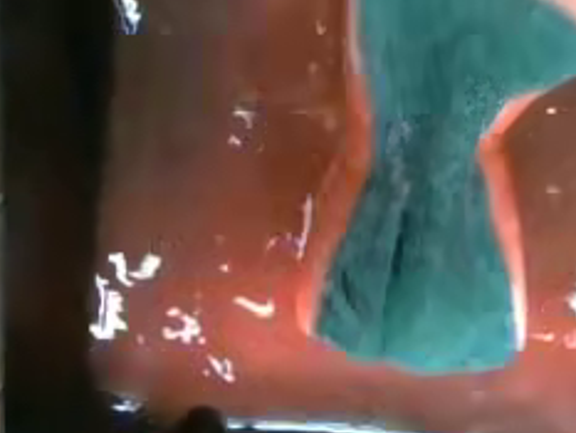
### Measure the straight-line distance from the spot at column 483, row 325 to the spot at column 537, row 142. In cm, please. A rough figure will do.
4 cm

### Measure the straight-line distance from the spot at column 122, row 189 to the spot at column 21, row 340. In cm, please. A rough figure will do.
4 cm

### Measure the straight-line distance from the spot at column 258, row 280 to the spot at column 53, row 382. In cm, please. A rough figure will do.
5 cm

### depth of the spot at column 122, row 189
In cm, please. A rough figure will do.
19 cm

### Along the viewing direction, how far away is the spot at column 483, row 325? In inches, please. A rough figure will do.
7 in

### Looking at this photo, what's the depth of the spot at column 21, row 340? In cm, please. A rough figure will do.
18 cm

